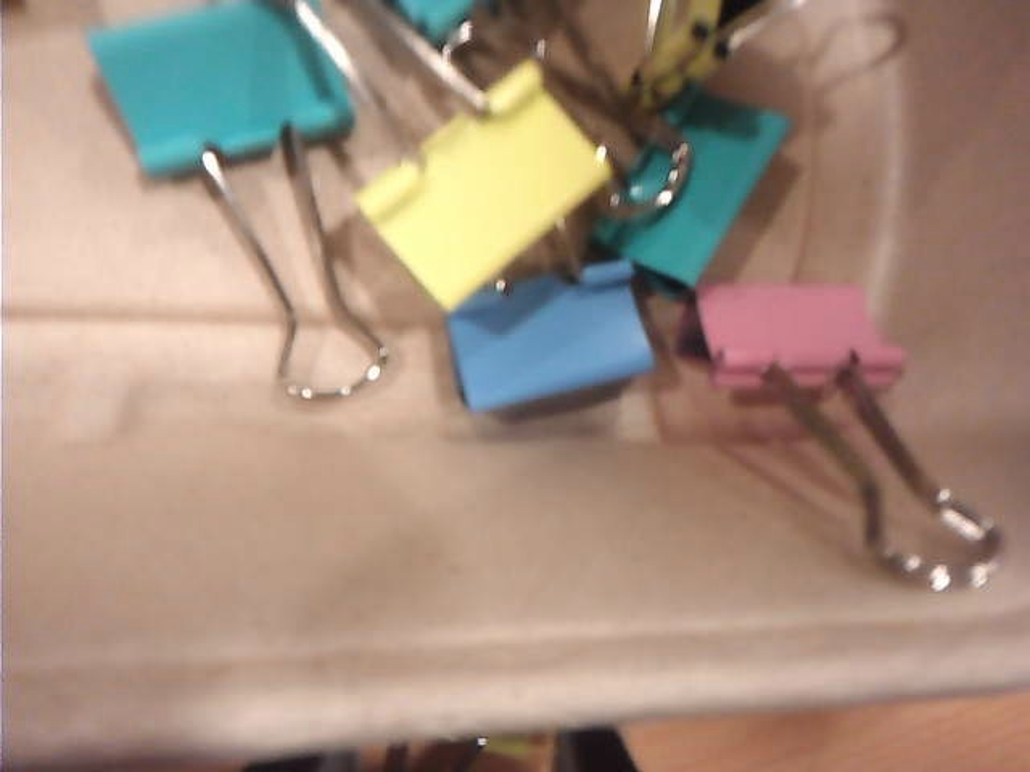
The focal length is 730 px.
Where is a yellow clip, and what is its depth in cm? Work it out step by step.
Pixel: (499, 177)
Edge pixels: (399, 256), (571, 120)
Size in the image = sqrt((571 - 399)**2 + (256 - 120)**2) = 219 px
Physical size ~ 2.5 cm
Distance = focal length * physical size / size in the image = 730 * 2.5 / 219 = 8.3 cm
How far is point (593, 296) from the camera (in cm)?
9.4
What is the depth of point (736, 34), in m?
0.083
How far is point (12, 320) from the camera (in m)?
0.086
